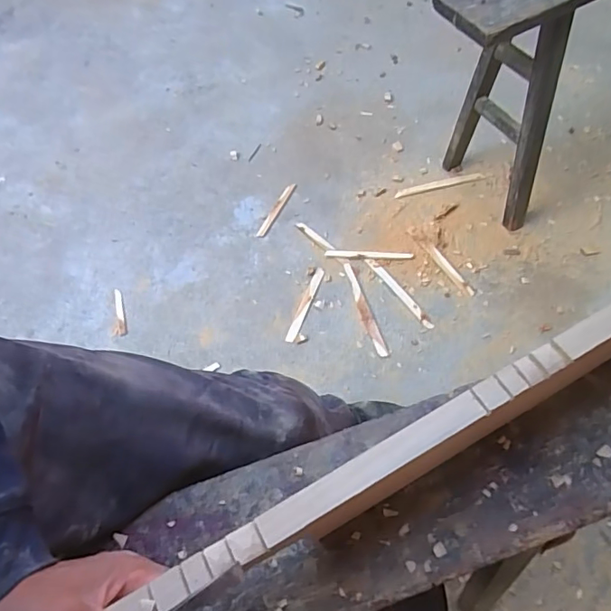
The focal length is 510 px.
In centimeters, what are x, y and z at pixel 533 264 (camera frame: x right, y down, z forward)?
(57.2, -10.3, 127.7)

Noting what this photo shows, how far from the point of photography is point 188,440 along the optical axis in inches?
18.24

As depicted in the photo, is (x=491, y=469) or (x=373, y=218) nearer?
(x=491, y=469)

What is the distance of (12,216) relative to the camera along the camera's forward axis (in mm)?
1477

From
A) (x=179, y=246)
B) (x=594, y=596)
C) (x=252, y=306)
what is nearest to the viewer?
(x=594, y=596)

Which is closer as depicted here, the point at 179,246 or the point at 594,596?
the point at 594,596

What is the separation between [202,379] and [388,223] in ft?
3.193

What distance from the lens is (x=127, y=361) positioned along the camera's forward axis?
0.485 metres

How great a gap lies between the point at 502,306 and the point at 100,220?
1086 millimetres

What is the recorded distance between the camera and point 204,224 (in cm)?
139.8

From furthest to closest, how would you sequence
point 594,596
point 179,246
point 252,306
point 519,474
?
point 179,246, point 252,306, point 594,596, point 519,474

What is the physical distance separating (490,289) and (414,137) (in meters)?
0.600

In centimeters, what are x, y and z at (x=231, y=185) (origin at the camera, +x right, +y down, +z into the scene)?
(-21.4, -34.8, 148.1)

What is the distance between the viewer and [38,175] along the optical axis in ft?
5.094

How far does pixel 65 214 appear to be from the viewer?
4.770 feet

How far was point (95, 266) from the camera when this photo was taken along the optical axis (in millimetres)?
1328

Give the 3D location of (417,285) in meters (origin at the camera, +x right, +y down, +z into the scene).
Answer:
(0.272, -0.049, 1.241)

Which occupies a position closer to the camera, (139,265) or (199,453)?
(199,453)

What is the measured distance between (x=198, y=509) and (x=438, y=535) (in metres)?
0.210

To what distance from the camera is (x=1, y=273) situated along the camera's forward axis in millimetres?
1386

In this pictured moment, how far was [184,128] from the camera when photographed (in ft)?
5.287

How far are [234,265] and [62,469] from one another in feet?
3.069

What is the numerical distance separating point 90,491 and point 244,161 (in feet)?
4.022
